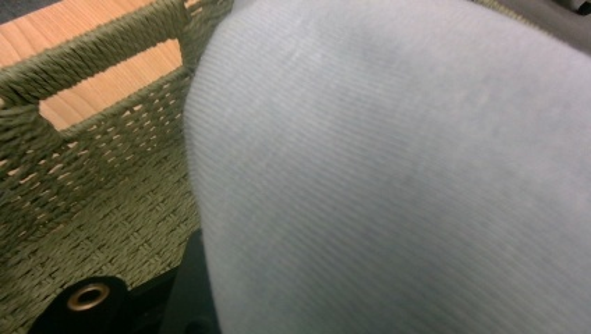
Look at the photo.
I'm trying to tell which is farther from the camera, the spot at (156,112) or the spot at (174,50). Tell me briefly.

The more distant is the spot at (174,50).

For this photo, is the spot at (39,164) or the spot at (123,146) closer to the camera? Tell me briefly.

Going with the spot at (39,164).

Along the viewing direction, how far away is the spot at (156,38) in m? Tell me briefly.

I'd say 0.155 m.

